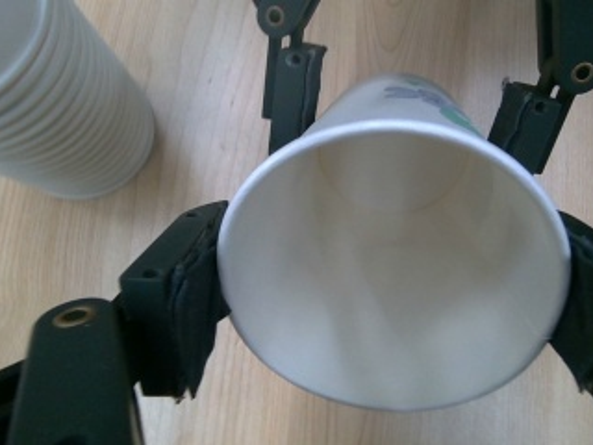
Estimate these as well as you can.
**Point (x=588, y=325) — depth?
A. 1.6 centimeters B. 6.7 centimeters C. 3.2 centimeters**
B. 6.7 centimeters

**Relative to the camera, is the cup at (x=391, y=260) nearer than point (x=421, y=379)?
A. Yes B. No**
B. No

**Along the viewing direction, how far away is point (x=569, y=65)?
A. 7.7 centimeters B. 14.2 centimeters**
A. 7.7 centimeters

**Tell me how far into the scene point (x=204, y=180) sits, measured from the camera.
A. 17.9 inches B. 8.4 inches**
B. 8.4 inches

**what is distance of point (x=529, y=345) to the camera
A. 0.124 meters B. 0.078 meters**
B. 0.078 meters

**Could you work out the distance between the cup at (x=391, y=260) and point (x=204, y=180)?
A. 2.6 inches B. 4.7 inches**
B. 4.7 inches

